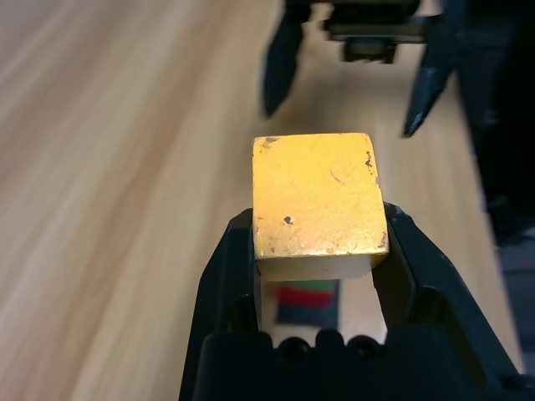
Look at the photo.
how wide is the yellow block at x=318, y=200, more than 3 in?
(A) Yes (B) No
B
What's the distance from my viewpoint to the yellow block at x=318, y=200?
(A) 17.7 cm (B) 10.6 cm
B
